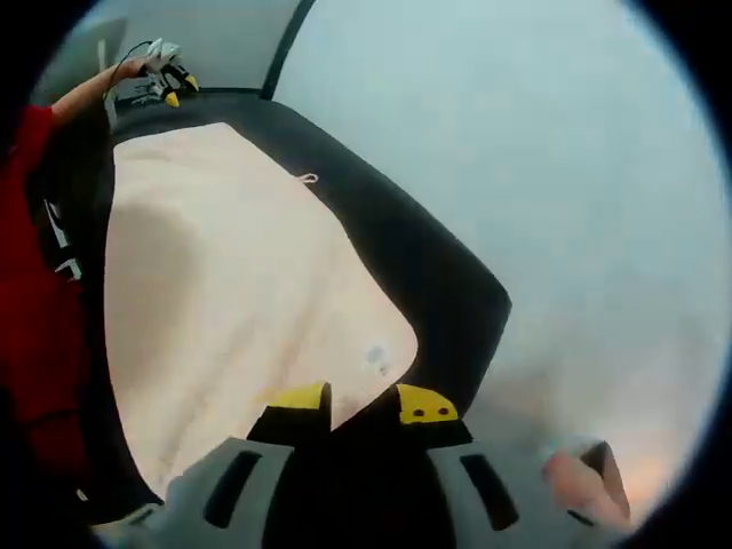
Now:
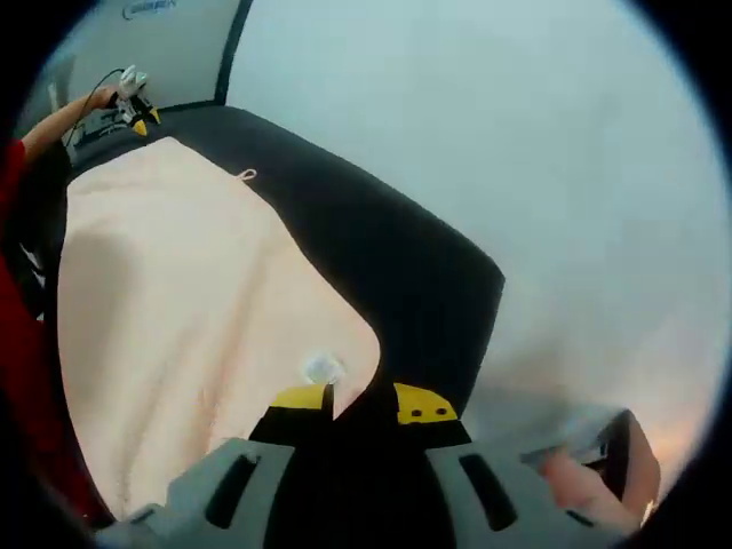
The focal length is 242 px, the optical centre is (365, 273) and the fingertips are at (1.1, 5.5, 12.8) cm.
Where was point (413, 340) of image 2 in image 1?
[442, 347]
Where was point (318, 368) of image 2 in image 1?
[370, 365]
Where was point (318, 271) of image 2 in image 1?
[374, 279]
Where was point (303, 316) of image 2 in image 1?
[362, 316]
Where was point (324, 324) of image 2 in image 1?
[377, 327]
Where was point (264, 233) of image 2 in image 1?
[327, 237]
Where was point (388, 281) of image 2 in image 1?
[426, 298]
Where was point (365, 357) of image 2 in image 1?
[407, 357]
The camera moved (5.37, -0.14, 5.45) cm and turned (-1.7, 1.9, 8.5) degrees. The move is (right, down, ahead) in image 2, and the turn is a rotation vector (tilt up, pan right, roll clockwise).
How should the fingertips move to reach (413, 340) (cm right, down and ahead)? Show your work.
Same point in image 1: (442, 347)
Lens distortion: too large to triangulate
Depth by eye ≈ 24.5 cm
Right of the camera ≈ 5.1 cm
Down from the camera ≈ 7.0 cm
From the fingertips = (right, down, depth) − fingertips = (5.1, 7.0, 24.5) − (1.1, 5.5, 12.8) = (4.0, 1.5, 11.7) cm
Would closing now pinch that exact spot? no
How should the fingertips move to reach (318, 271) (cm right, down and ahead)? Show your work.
Same point in image 1: (374, 279)
Lens distortion: small
Without the rotation = (374, 279) rotated by (1.7, -1.9, -8.5) degrees = (366, 271)
Parallax in x = 366 − 318 = 48 px
Pixels from centre = 366 − 365 = 1 px
Depth = (focal length × move right − pixels from centre × move ahead) / parallax = (242 × 5.37 − 1 × 5.45) / 48 = (1299.54 − 5.45) / 48 = 1294.09 / 48 = 27.0 cm
Right of the camera = (x − centre x) × depth / focal length = (318 − 365) × 27.0 / 242 = -5.2 cm
Down from the camera = (y − centre y) × depth / focal length = (271 − 273) × 27.0 / 242 = -0.2 cm
From the fingertips = (right, down, depth) − fingertips = (-5.2, -0.2, 27.0) − (1.1, 5.5, 12.8) = (-6.3, -5.7, 14.2) cm
Would closing now pinch that exact spot? no
